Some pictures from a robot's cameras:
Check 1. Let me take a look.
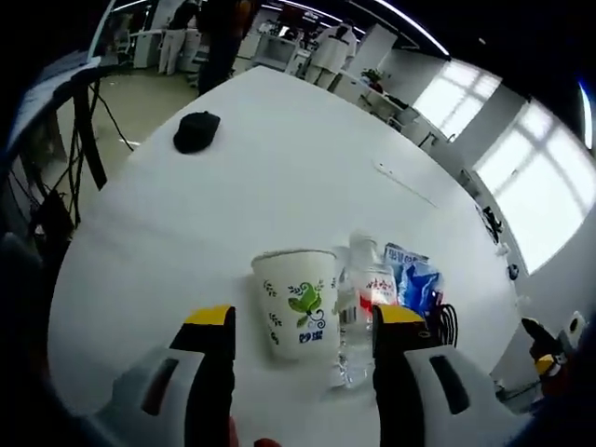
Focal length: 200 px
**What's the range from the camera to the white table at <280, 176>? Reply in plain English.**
About 0.277 m from the camera.

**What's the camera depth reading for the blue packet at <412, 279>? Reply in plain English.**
Its depth is about 0.241 m.

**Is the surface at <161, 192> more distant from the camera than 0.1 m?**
Yes

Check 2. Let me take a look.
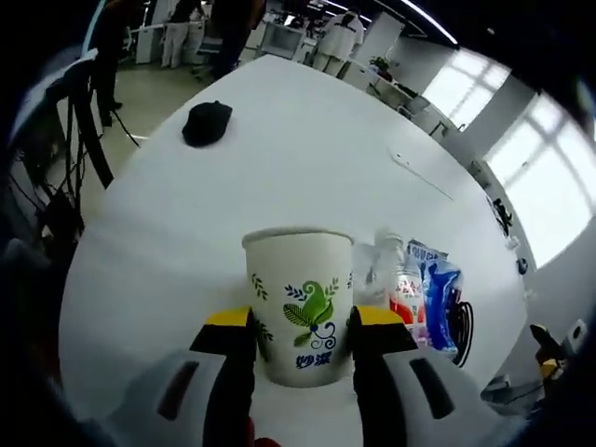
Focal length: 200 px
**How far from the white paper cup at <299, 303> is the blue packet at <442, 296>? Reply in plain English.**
Straight line: 0.228 m.

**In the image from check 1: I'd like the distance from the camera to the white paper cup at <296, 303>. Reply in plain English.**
Maybe 0.126 m.

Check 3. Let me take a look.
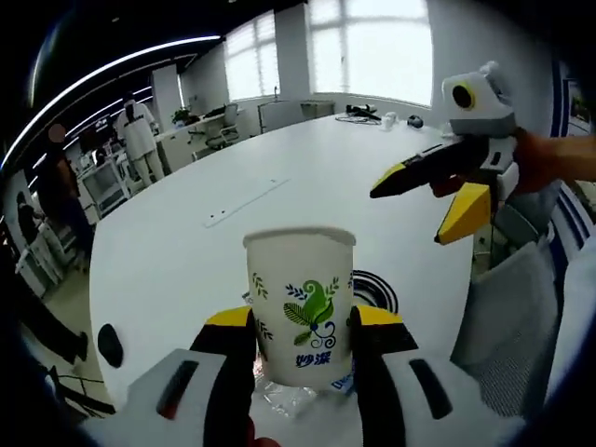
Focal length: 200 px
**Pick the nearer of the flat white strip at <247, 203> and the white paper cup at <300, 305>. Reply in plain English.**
Closer: the white paper cup

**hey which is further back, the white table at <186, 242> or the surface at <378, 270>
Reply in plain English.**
The white table at <186, 242>, I'd say.

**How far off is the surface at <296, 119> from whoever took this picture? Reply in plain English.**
Estimated at 1.712 m.

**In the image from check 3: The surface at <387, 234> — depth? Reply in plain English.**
Roughly 0.400 m from the viewpoint.

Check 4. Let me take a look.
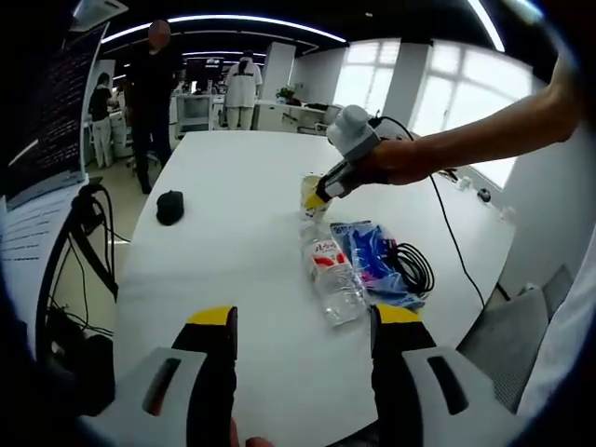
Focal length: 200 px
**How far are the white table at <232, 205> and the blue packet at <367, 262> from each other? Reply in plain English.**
Just about 0.294 m.

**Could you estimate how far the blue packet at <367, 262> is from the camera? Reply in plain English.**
Estimated at 0.315 m.

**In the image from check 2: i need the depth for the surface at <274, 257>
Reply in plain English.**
0.088 m, roughly.

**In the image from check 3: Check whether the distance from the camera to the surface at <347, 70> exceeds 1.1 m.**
Yes

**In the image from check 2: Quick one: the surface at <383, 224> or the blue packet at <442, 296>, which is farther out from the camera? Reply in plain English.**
The surface at <383, 224> is further away.

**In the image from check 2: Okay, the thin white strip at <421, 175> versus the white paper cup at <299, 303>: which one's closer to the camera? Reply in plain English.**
That would be the white paper cup.

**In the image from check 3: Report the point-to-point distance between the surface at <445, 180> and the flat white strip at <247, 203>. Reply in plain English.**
0.470 m

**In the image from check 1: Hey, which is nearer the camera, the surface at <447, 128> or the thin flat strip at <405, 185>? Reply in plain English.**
Looks like the thin flat strip at <405, 185>.

